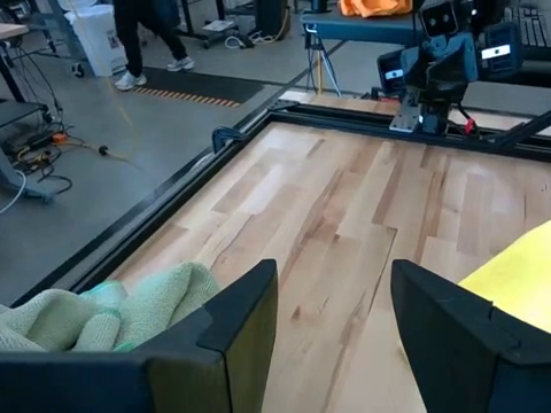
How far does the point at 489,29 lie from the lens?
17.04 inches

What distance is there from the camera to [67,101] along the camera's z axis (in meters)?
3.583

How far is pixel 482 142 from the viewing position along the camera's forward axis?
71.2 centimetres

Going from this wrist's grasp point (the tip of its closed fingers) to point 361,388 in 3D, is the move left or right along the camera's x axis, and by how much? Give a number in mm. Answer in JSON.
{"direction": "right", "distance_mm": 73}

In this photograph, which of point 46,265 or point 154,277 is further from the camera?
point 46,265

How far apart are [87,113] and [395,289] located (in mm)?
3731

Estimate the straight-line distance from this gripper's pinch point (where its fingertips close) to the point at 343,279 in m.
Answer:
0.409

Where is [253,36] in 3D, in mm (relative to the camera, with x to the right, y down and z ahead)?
(-268, -2133, 4694)

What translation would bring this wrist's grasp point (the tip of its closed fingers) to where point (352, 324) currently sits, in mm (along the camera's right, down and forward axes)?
(77, 124, 339)

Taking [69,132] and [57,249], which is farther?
[69,132]

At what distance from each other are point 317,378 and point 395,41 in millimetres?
944

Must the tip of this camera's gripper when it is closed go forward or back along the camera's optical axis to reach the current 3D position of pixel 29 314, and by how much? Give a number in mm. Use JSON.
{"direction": "forward", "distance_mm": 159}

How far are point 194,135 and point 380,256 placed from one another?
2.500 m

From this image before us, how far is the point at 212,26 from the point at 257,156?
15.336ft

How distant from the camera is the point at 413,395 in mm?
374

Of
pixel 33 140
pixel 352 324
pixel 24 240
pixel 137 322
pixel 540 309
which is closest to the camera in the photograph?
pixel 137 322

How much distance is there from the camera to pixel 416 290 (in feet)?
0.277

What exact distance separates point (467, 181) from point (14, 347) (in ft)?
2.181

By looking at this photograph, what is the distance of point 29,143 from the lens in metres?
2.876

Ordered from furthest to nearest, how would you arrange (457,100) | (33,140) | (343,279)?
1. (33,140)
2. (457,100)
3. (343,279)

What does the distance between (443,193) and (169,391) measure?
66.1 centimetres

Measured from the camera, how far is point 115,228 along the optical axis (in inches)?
81.20

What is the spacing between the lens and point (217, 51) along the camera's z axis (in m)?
4.458

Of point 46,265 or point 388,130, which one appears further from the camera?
point 46,265

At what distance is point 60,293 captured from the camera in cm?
29.9

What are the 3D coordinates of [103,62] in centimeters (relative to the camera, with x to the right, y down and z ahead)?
(-178.2, -150.6, 401.6)

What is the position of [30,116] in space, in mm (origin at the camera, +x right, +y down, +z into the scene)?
(-2030, -749, 3231)
